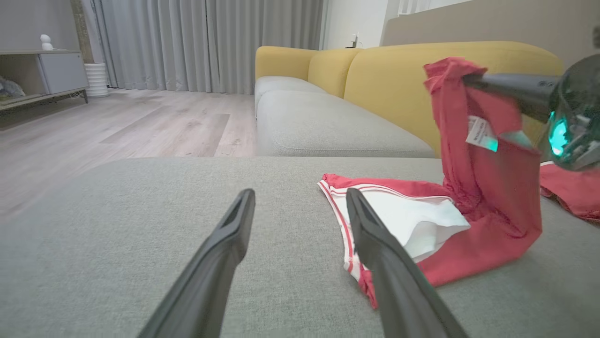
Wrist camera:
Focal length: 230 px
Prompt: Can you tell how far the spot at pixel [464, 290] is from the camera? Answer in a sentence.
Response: From where the picture was taken, the spot at pixel [464, 290] is about 21 centimetres away.

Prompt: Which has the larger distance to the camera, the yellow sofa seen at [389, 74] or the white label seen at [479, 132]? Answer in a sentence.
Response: Of the two, the yellow sofa seen at [389, 74] and the white label seen at [479, 132], the farther is the yellow sofa.

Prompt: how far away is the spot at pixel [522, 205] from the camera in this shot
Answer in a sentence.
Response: The camera's distance to the spot at pixel [522, 205] comes out to 24 centimetres.

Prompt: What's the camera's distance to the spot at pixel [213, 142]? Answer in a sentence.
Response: In camera coordinates, the spot at pixel [213, 142] has a depth of 157 centimetres.

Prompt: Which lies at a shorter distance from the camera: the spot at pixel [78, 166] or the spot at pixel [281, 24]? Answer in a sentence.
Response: Looking at the spot at pixel [78, 166] and the spot at pixel [281, 24], what sits nearer the lens is the spot at pixel [78, 166].

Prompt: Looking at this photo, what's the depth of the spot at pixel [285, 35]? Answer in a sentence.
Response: The spot at pixel [285, 35] sits 325 centimetres from the camera.

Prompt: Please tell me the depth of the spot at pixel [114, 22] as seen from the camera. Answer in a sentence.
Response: The camera's distance to the spot at pixel [114, 22] comes out to 279 centimetres.

